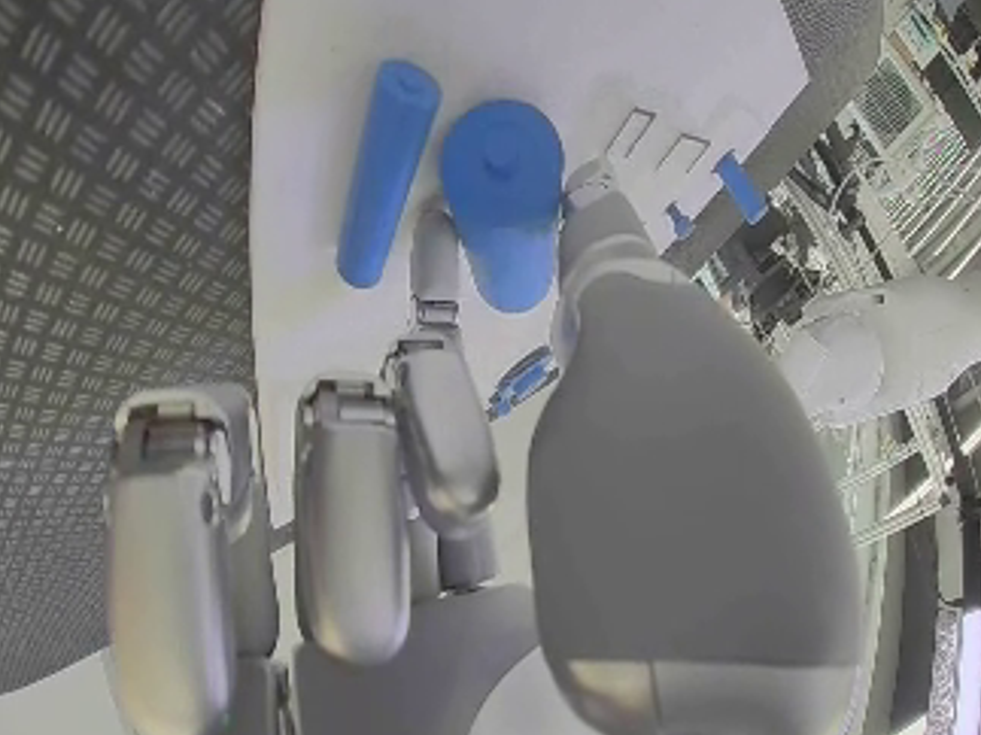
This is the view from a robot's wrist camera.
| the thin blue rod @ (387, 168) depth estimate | 3 inches |
